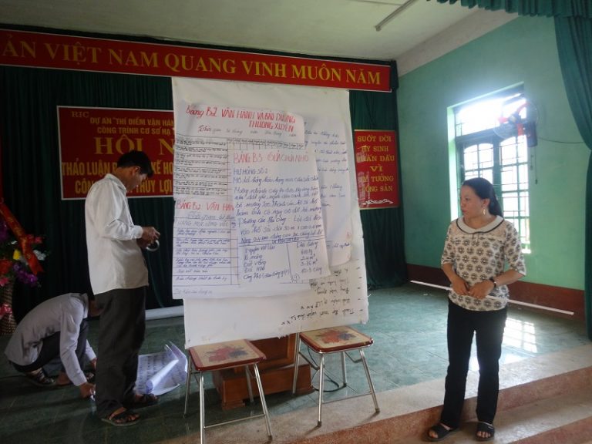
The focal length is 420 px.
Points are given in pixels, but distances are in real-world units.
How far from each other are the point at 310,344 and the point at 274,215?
678mm

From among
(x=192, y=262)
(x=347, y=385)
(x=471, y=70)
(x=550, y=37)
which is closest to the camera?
(x=192, y=262)

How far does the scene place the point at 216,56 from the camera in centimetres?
487

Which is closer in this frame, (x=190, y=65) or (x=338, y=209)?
(x=338, y=209)

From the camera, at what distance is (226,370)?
2.49m

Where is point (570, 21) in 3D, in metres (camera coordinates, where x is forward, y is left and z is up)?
(3.07, -2.01, 1.47)

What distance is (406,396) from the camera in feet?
7.82

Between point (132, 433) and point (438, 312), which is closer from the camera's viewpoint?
point (132, 433)

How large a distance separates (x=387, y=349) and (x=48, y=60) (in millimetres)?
4241

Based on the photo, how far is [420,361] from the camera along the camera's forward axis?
2982 millimetres

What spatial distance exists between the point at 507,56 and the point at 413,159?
71.9 inches

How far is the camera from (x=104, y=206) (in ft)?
7.13

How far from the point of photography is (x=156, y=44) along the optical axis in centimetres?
464

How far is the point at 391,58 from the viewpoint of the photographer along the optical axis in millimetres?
5895

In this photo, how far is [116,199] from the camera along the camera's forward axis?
222 centimetres

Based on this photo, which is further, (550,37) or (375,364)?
(550,37)

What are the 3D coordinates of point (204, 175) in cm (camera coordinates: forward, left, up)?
(202, 44, 22)

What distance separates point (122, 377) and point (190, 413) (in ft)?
1.38

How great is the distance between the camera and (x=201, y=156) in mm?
2020

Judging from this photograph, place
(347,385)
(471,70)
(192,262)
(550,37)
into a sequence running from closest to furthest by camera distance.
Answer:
(192,262)
(347,385)
(550,37)
(471,70)

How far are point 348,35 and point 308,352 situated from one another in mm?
3775

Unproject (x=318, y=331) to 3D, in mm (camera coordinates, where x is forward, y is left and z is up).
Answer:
(2289, -124, -600)

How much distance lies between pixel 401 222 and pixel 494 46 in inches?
101
